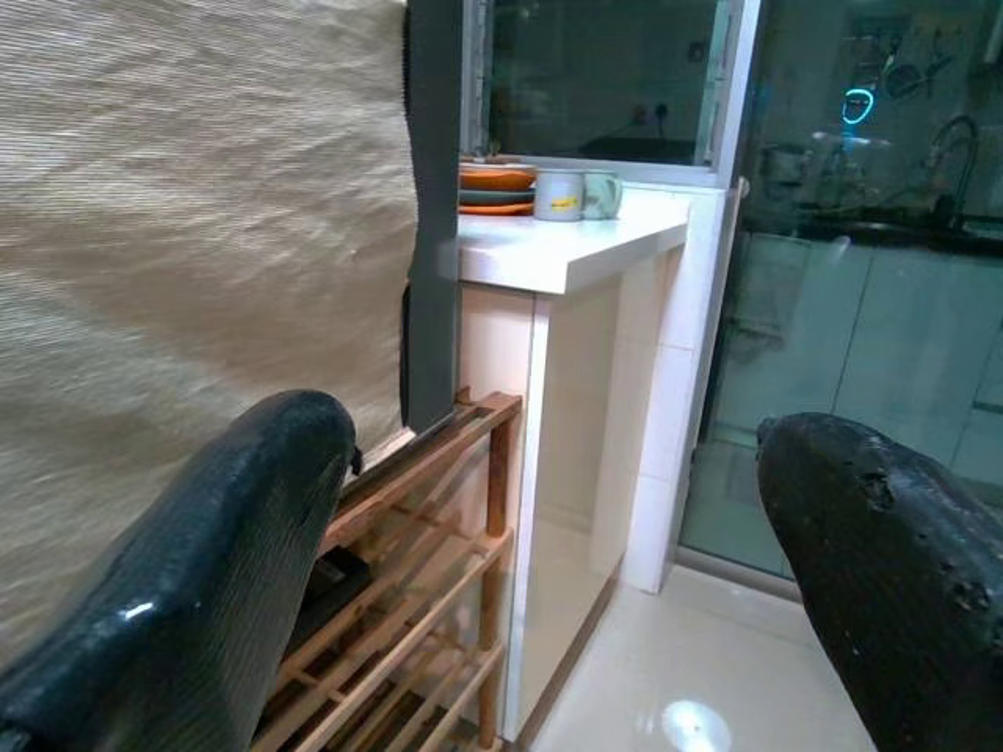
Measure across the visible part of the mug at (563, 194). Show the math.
True size ≈ 7.4 cm
Opposite edges: (536, 194), (583, 194)
Apparent size = 583 − 536 = 47 px
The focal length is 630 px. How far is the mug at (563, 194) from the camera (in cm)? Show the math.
Distance from the camera = focal length × true size ÷ apparent size = 630 × 7.4 ÷ 47 = 99.2 cm
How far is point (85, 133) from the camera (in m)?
0.278
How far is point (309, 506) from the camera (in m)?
0.084
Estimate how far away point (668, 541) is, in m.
1.269
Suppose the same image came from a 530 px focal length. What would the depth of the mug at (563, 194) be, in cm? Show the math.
Distance from the camera = focal length × true size ÷ apparent size = 530 × 7.4 ÷ 47 = 83.4 cm
